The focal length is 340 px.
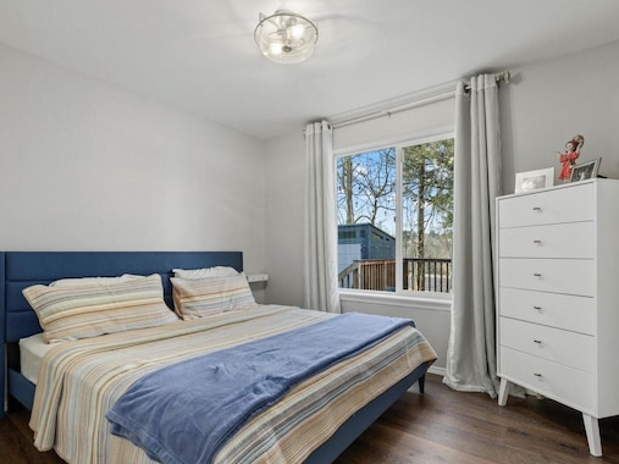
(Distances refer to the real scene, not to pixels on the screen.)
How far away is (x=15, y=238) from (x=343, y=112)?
300 centimetres

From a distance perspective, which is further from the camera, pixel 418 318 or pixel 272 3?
pixel 418 318

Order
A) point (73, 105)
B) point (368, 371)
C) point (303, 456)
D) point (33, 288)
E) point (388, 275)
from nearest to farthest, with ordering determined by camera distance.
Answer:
point (303, 456)
point (368, 371)
point (33, 288)
point (73, 105)
point (388, 275)

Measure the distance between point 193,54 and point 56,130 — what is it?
46.8 inches

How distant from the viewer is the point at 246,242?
4.12 meters

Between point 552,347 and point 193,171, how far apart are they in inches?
132

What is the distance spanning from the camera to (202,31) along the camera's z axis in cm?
227

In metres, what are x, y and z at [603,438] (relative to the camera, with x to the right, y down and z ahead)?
(1.72, 1.21, 1.96)

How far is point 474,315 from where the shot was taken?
2.69 meters

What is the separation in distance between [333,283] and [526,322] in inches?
71.8

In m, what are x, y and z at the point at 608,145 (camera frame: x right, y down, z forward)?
(2.05, -0.59, 2.37)

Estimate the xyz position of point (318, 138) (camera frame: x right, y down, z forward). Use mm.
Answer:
(94, -1004, 3761)

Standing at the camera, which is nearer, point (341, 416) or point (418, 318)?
point (341, 416)

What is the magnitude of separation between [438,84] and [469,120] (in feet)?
1.42

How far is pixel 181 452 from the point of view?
3.56 ft

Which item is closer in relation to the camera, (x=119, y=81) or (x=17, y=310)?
(x=17, y=310)

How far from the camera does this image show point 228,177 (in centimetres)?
395

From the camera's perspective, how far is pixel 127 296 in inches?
97.9

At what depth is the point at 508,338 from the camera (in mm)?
2339

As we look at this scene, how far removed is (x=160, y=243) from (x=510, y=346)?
3.02 meters

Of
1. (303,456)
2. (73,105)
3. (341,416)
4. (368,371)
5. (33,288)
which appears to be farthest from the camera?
(73,105)

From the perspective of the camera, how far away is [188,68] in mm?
2737

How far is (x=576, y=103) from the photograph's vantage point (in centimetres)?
250
